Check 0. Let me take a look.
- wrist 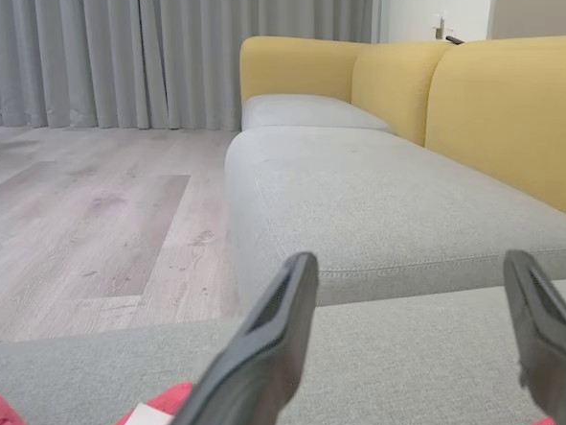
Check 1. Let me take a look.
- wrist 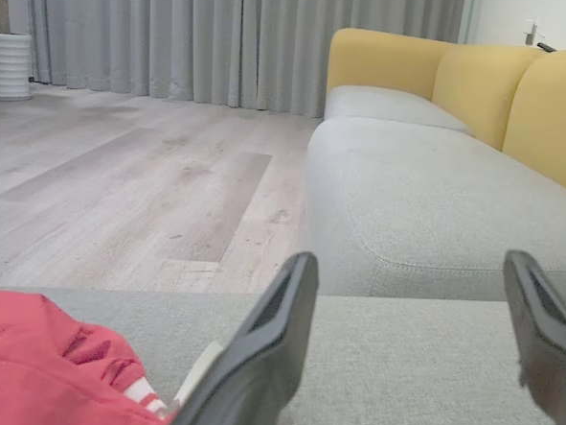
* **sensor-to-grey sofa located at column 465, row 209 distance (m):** 0.7
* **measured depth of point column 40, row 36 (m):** 3.6
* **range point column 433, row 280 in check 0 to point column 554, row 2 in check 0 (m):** 1.2
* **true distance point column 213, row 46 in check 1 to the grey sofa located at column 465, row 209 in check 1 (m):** 3.1
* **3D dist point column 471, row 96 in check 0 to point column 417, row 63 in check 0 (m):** 0.5
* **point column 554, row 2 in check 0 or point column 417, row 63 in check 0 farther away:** point column 417, row 63 in check 0
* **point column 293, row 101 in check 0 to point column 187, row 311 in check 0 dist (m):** 1.4
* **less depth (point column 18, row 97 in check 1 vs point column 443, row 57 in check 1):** point column 443, row 57 in check 1
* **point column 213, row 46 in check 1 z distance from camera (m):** 3.5
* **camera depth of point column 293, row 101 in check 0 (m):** 2.3
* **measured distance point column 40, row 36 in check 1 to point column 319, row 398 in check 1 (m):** 3.9
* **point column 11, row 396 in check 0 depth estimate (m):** 0.3
